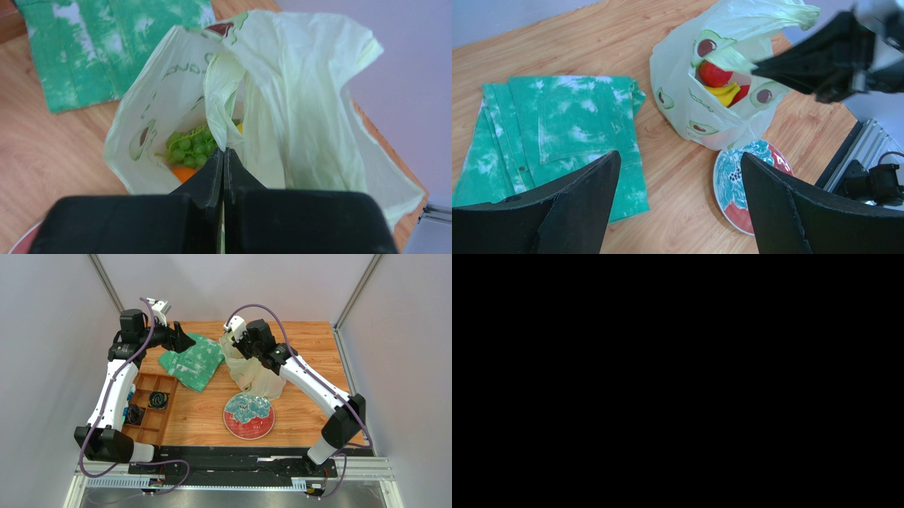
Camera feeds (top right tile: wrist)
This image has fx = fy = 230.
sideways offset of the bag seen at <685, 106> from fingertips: 7 mm to the right
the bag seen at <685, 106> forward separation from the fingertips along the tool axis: 186 mm
